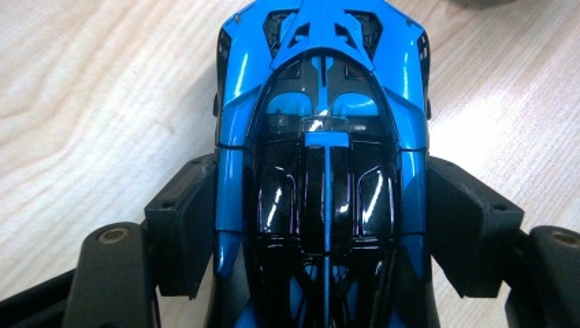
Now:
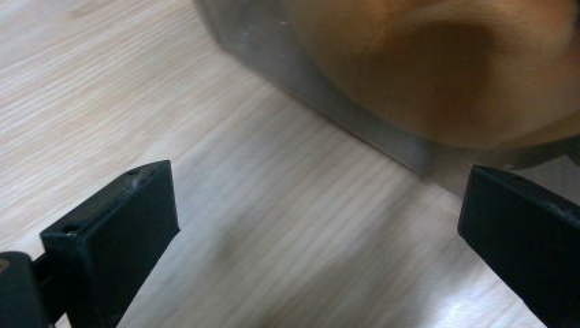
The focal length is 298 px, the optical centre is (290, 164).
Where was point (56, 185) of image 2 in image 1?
[25, 43]
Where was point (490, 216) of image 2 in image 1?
on the gripper
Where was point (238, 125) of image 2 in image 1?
out of view
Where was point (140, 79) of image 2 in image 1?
out of view
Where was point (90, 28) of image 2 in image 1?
out of view
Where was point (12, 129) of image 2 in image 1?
out of view
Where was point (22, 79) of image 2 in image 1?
out of view
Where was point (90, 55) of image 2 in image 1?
out of view
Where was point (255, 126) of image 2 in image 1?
out of view
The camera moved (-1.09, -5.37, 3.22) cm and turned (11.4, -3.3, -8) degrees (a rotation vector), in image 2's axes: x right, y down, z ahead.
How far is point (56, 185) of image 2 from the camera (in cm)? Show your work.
Same point in image 1: (25, 43)
Lens distortion: small
Corrected for the turn = (25, 43) rotated by (-11.4, 3.3, 8) degrees = (83, 81)
Disparity in y = 81 - 185 = -104 px
Pixels from centre = 81 - 164 = -83 px
Depth = (focal length * move down - pixels from centre * move ahead) / disparity = (298 * (-5.37) - (-83) * 3.22) / (-104) = (-1600.26 - (-267.26)) / (-104) = -1333 / (-104) = 12.8 cm
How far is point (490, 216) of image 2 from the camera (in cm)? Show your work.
Same point in image 1: it moves with the camera, so can't triangulate
Depth by eye ~ 7.8 cm
